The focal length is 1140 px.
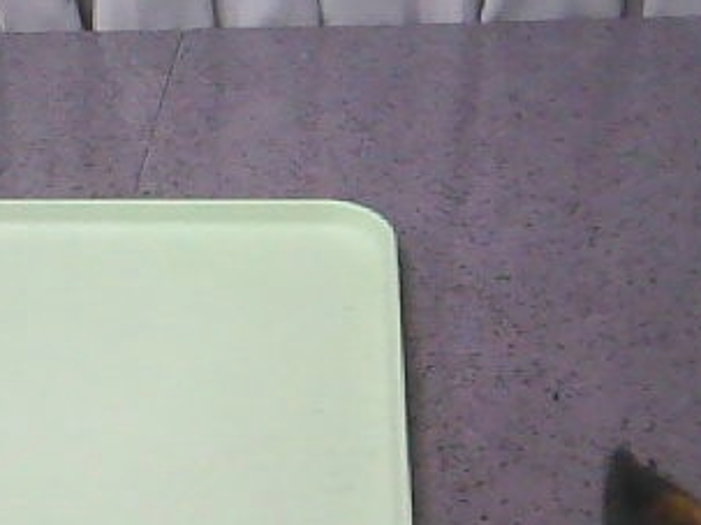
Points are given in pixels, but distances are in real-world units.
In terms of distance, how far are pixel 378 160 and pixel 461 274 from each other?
0.108 m

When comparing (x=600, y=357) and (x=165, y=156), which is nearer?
(x=600, y=357)

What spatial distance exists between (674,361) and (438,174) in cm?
16.9

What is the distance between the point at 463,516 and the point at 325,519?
0.047m

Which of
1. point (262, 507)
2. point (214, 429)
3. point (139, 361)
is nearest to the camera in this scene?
point (262, 507)

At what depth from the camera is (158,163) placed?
59.4 cm

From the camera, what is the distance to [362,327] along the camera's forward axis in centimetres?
47.6

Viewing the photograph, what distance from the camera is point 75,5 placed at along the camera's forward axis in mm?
749

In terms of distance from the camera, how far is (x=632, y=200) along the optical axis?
22.08 inches

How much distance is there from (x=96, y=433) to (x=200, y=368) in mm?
52

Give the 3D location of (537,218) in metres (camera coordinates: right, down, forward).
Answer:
(0.088, -0.021, 0.548)

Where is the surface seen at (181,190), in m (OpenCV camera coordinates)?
(-0.085, -0.036, 0.571)

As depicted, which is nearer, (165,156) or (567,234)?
(567,234)

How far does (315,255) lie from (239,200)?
0.158 feet

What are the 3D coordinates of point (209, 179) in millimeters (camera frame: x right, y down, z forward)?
(-72, -43, 580)

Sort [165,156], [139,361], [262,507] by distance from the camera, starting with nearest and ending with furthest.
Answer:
[262,507], [139,361], [165,156]

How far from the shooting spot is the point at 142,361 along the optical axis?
1.493ft

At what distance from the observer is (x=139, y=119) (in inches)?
25.12

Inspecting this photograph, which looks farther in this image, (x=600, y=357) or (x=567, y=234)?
(x=567, y=234)

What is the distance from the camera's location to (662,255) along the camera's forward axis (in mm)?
522

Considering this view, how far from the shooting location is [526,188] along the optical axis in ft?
1.876

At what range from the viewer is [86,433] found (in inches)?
16.58

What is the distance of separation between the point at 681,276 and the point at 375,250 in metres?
0.131
